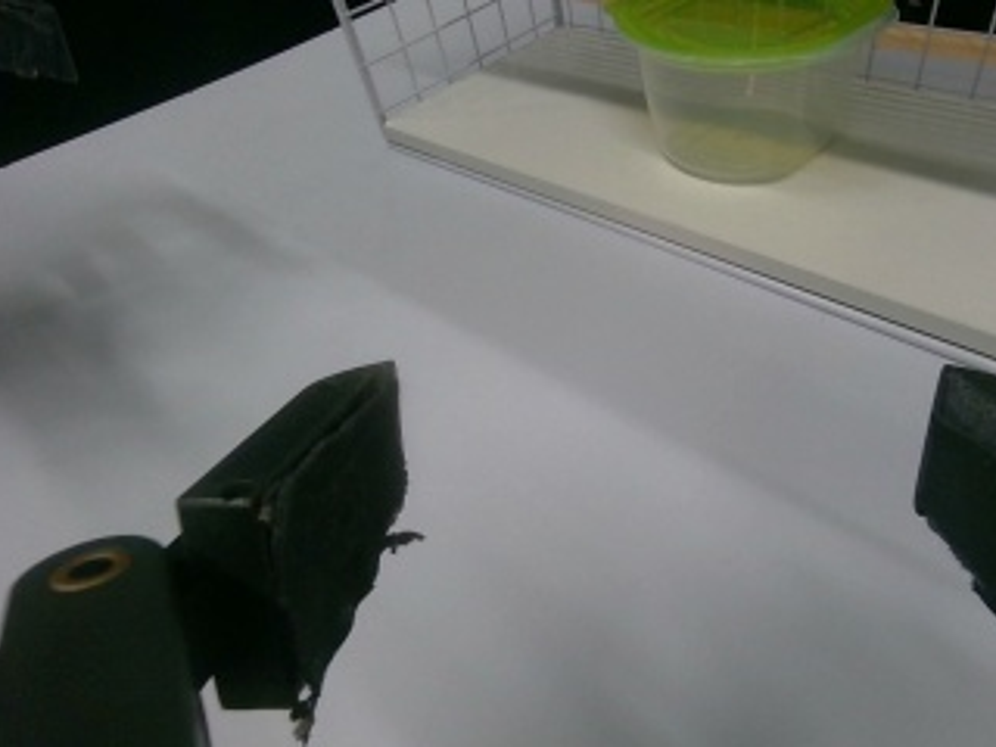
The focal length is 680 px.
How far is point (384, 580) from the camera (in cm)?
19.4
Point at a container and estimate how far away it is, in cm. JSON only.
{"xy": [748, 60], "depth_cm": 23.7}
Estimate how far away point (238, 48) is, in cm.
58.7
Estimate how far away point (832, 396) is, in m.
0.22
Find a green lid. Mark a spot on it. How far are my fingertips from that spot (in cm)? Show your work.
Where the fingertips would meet: at (646, 412), depth ~ 11.2 cm
Green lid: at (701, 38), depth ~ 25.3 cm
Forward = object depth - fingertip depth = 25.3 - 11.2 = 14.1 cm
Right of the fingertips ~ 3.2 cm
Down from the fingertips ~ -13.2 cm
Total distance = sqrt(forward**2 + right**2 + down**2) = sqrt(14.1**2 + 3.2**2 + (-13.2)**2) = 19.6 cm
